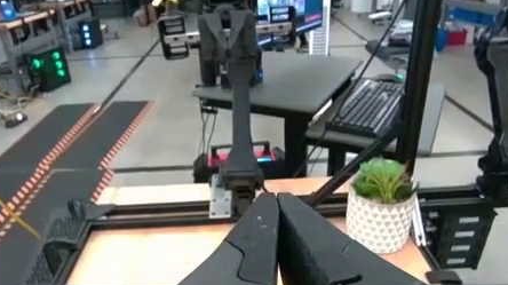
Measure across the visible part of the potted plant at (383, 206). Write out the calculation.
Actual size ≈ 13.0 cm
Edge pixels: (348, 198), (413, 213)
Size in pixels = √((413 - 348)² + (213 - 198)²) = 67 px
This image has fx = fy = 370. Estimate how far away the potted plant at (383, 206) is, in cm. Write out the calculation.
Distance = focal length × actual size / size in pixels = 370 × 13.0 / 67 = 71.8 cm
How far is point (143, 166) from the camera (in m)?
2.884
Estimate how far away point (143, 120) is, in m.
3.696
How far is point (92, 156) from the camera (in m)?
3.086
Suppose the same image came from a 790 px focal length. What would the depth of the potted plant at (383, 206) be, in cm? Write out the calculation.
Distance = focal length × actual size / size in pixels = 790 × 13.0 / 67 = 153.3 cm
